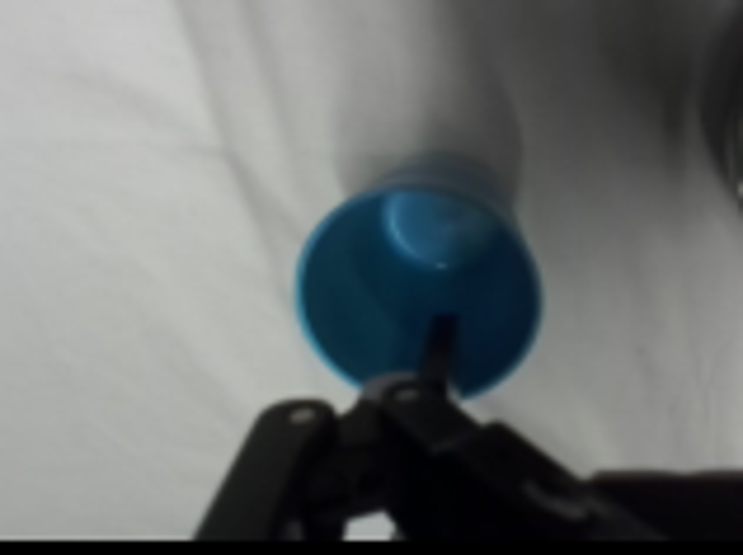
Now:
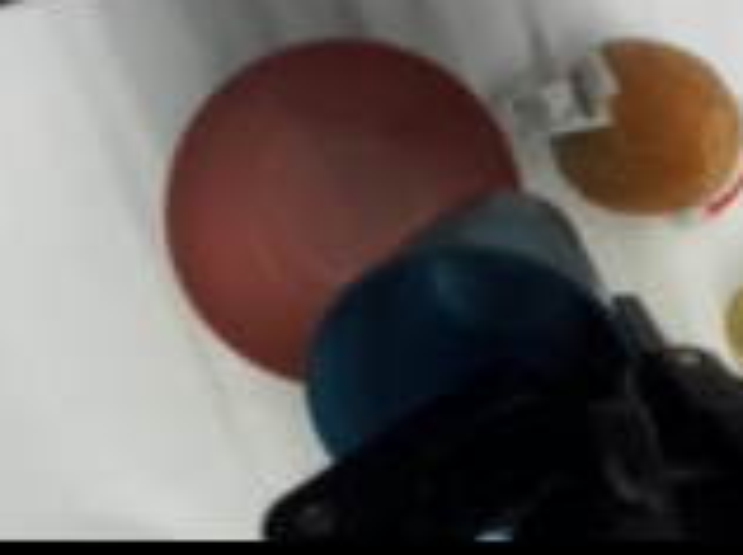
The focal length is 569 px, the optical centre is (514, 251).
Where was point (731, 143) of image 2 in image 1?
out of view
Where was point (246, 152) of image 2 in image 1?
out of view
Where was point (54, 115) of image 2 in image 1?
out of view
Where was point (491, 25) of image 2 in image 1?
out of view
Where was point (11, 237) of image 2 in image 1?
out of view
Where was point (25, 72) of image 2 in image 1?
out of view
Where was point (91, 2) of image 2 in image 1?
out of view
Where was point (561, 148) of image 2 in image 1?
out of view
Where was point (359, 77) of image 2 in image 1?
out of view
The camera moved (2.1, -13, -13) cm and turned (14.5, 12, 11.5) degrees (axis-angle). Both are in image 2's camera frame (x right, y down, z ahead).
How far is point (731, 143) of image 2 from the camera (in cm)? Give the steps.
Match in image 1: out of view, so can't triangulate
Depth ~ 31.7 cm
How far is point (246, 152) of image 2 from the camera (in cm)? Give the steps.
Match in image 1: out of view, so can't triangulate
Depth ~ 30.5 cm
